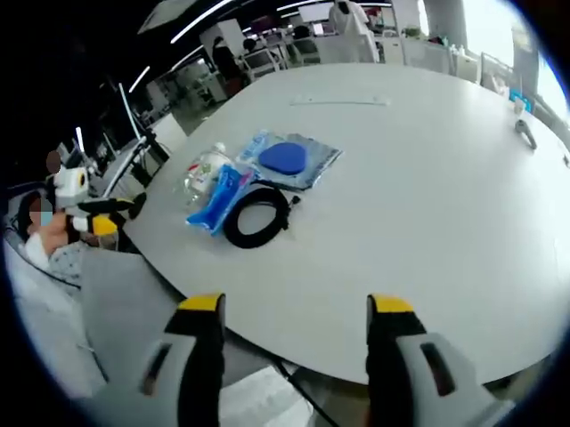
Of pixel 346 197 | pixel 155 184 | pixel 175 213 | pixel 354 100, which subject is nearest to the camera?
pixel 346 197

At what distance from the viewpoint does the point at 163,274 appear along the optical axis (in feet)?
0.938

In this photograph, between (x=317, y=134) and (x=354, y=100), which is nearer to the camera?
(x=317, y=134)

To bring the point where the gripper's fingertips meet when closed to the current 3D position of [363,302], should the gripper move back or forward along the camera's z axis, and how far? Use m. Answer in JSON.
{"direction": "forward", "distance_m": 0.055}

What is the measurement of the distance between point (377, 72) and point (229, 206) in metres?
0.819

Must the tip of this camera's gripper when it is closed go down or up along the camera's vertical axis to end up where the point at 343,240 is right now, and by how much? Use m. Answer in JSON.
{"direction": "up", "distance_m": 0.022}

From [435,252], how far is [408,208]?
74 millimetres

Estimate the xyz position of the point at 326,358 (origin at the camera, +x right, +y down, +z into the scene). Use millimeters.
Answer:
(38, 157, 157)

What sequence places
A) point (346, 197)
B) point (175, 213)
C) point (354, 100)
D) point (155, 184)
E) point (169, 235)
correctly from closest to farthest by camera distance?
1. point (346, 197)
2. point (169, 235)
3. point (175, 213)
4. point (354, 100)
5. point (155, 184)

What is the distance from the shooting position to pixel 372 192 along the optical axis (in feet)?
0.848

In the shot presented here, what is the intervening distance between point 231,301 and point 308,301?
0.107m

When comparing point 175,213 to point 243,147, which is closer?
point 175,213

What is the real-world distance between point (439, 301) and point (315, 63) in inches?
115.12

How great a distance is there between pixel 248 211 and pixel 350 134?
25.5 centimetres

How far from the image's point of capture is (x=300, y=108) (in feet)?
1.574

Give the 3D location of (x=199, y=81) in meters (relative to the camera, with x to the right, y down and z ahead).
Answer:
(-2.163, -3.101, 3.106)

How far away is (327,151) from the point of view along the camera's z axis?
1.044 ft

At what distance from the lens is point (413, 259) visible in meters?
0.189

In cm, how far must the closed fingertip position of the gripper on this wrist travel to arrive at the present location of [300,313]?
9.1

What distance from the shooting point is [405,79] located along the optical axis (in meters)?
0.484

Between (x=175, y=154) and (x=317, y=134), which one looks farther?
(x=175, y=154)

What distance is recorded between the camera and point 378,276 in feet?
0.635

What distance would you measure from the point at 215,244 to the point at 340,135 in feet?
1.049

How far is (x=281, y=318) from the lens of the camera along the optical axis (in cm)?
19.7

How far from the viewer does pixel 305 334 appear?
0.180m

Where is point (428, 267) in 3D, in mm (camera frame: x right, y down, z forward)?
(166, 64, 176)

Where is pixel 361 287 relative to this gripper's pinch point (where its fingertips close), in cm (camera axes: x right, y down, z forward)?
(6.8, 2.9, 6.5)
